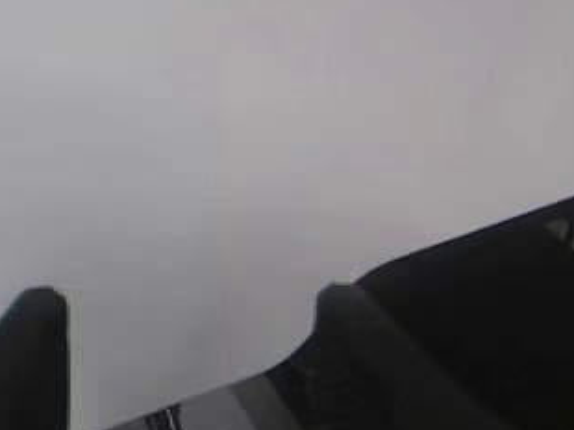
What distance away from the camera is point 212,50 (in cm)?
33.9

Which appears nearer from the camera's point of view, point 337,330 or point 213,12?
point 337,330

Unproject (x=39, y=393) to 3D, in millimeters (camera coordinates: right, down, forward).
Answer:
(-27, 20, 101)

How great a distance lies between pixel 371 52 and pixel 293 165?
53 mm

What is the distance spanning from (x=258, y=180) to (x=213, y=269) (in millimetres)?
38

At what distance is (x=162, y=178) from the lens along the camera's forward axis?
0.342m

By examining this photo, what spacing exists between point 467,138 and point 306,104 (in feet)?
0.216

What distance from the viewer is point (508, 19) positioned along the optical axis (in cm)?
36.4

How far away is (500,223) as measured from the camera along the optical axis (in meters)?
0.383

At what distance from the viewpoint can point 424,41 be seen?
358mm

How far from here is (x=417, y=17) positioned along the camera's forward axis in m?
0.356

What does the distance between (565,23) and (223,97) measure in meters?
0.139

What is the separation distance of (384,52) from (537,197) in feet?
0.280

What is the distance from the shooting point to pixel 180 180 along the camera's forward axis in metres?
0.344

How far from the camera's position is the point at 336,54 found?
0.350 m

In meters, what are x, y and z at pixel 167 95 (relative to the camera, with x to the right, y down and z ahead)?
(-0.044, -0.045, 0.338)

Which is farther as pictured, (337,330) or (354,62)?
(354,62)

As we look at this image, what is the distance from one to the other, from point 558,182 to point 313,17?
0.119m

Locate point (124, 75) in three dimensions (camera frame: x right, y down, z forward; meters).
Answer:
(-0.060, -0.052, 0.333)

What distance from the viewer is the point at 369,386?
0.313 feet
